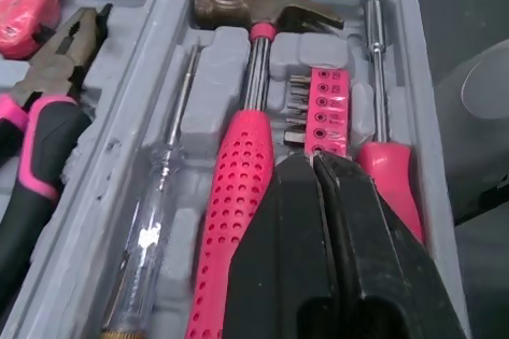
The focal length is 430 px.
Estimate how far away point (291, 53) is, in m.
0.19
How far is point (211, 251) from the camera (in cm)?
13.5
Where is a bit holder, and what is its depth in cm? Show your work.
Pixel: (315, 110)
Edges: (288, 108), (349, 113)
Size in pixels = √((349 − 288)² + (113 − 108)²) = 61 px
Actual size ≈ 2.5 cm
Distance = focal length × actual size / size in pixels = 430 × 2.5 / 61 = 17.6 cm
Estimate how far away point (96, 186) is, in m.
0.14
